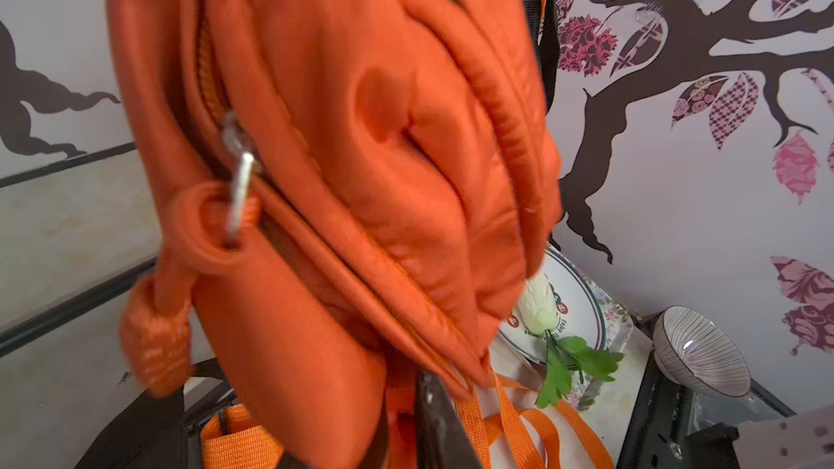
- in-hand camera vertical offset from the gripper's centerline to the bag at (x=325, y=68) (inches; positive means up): 3
